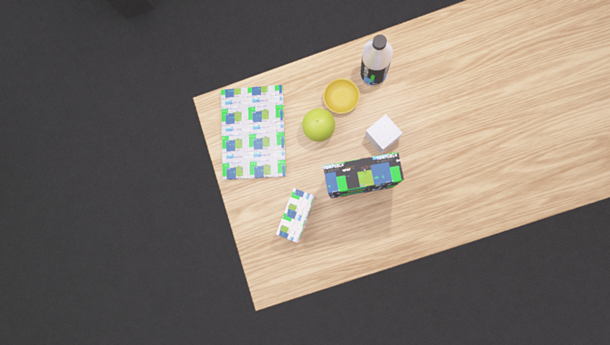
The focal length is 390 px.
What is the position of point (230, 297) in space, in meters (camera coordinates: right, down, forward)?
(-0.364, 0.614, 1.907)

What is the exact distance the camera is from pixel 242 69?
2.05 m

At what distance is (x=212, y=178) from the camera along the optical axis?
1.99 m

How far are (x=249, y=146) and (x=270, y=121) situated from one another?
0.276 ft

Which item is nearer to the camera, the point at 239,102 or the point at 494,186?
the point at 494,186

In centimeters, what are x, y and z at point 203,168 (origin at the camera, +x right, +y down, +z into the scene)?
(-51.9, -2.0, 200.3)

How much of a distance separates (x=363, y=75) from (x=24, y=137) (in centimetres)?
203.5

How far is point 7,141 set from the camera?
7.005 feet

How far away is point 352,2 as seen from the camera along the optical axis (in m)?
2.04

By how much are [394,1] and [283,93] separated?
1299 mm

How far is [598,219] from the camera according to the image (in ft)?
5.85

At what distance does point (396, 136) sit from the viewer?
932mm

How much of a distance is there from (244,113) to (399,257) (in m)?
0.54

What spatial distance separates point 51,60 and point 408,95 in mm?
2088

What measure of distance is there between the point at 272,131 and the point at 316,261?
1.148 feet

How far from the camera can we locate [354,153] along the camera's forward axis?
3.275 ft

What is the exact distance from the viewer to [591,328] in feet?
5.68

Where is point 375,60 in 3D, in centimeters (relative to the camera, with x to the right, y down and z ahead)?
(15.8, -25.0, 87.1)

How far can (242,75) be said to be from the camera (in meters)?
2.05
